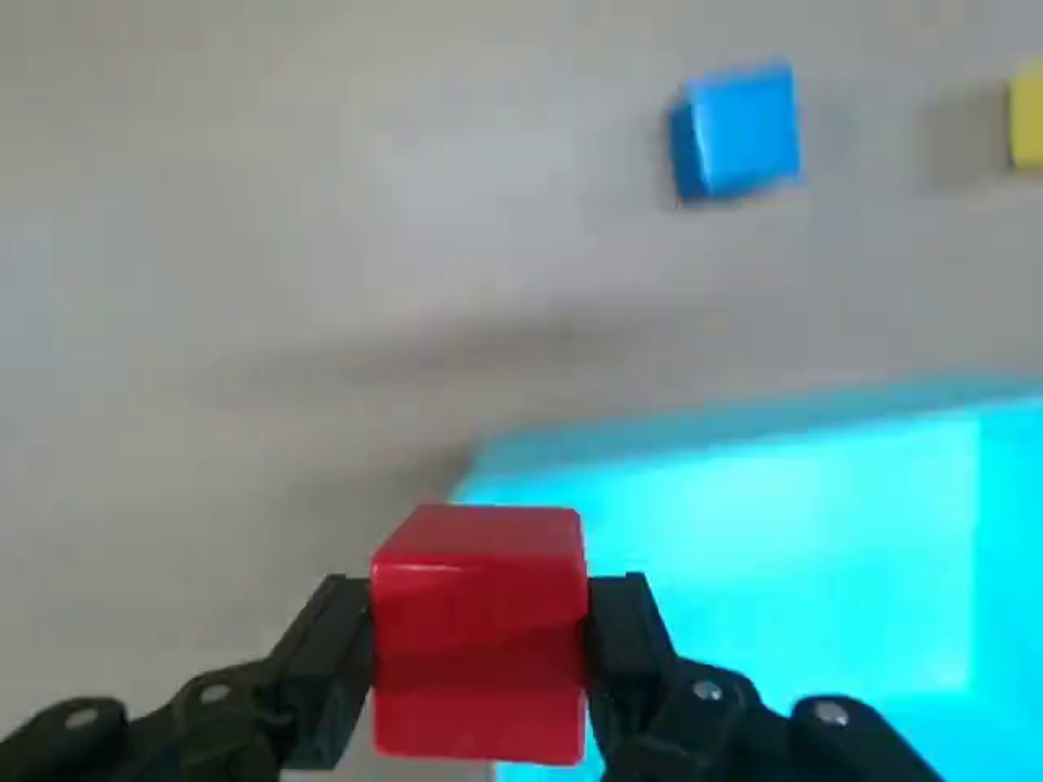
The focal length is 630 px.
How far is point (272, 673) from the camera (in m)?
0.104
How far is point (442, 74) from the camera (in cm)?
32.8
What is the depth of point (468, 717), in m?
0.127
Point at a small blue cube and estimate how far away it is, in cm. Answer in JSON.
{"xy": [734, 121], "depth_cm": 29.3}
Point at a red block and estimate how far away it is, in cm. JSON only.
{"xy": [479, 587], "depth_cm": 12.3}
